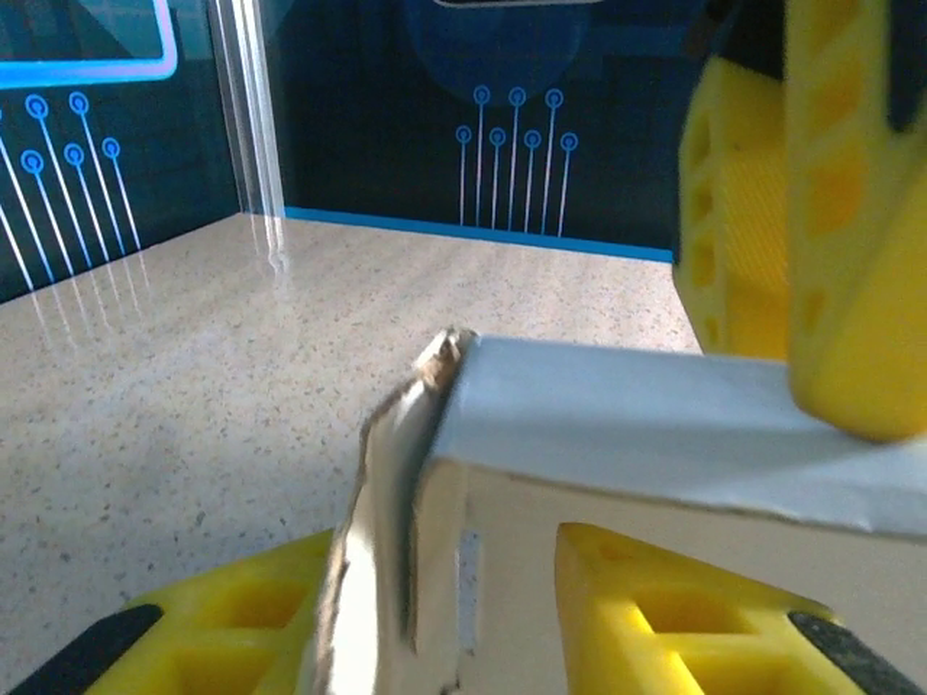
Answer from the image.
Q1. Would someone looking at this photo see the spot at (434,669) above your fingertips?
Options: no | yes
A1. no

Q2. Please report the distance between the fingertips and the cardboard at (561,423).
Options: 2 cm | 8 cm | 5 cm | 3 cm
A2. 3 cm

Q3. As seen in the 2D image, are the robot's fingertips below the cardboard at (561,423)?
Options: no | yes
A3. yes

